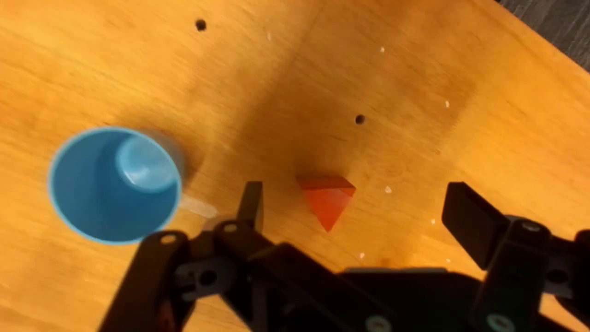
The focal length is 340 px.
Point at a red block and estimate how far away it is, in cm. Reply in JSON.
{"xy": [328, 203], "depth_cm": 27.5}
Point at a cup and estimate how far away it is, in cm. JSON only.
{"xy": [103, 203], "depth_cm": 23.3}
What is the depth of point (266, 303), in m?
0.098
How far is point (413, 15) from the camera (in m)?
0.303
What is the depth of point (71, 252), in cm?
29.3
